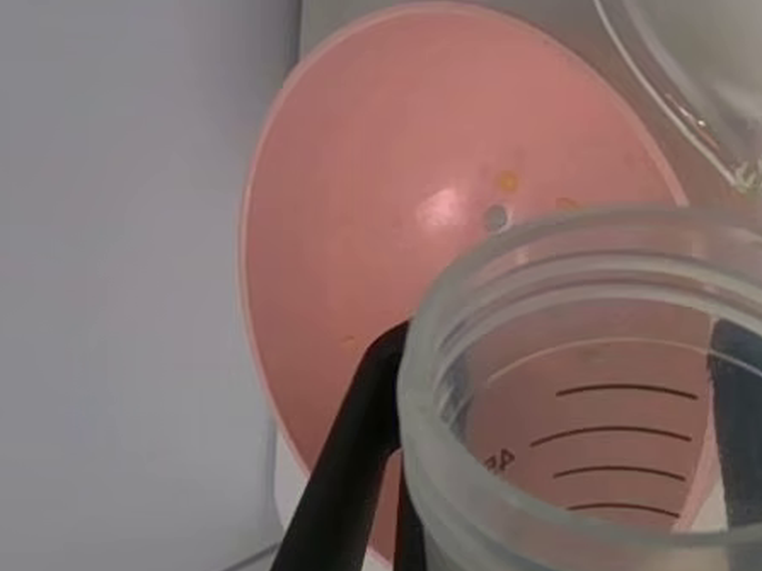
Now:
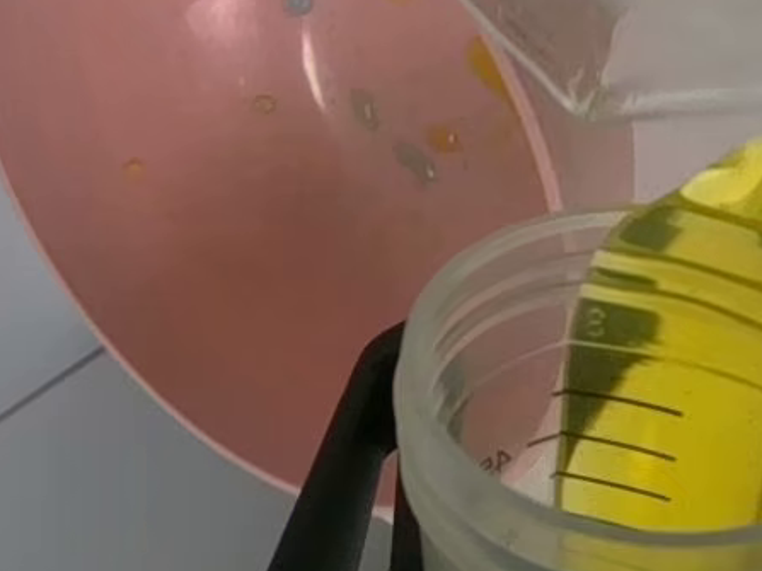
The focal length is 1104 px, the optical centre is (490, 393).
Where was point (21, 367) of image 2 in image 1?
[204, 551]
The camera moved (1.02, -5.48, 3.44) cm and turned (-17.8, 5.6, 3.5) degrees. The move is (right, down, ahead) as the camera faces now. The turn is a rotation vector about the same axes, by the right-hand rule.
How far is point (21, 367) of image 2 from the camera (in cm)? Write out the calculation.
In image 1: (204, 551)
Lens distortion: small
Corrected for the turn = (204, 551) rotated by (17.8, -5.6, -3.5) degrees = (84, 226)
Parallax in y = 226 − 367 = -141 px
Pixels from centre = 226 − 393 = -167 px
Depth = (focal length × move down − pixels from centre × move ahead) / parallax = (1104 × (-5.48) − (-167) × 3.44) / (-141) = (-6049.92 − (-574.48)) / (-141) = -5475.44 / (-141) = 38.8 cm
